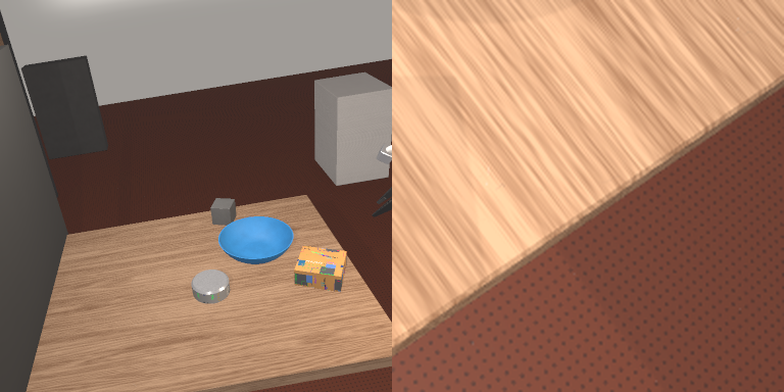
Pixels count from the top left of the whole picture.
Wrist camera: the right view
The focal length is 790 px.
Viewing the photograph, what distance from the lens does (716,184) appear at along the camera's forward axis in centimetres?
140.4

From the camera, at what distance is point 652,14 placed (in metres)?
0.38

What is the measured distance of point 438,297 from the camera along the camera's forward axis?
11.46 inches

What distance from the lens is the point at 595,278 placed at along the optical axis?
1256 millimetres
